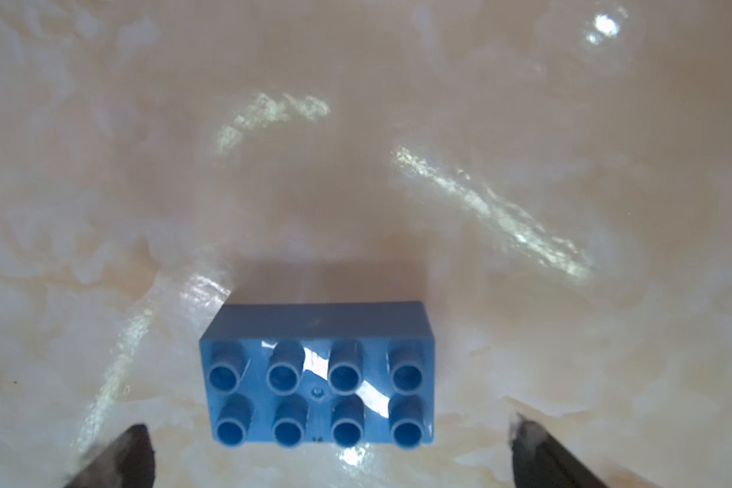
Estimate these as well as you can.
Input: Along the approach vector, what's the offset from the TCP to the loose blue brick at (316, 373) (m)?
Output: 0.014
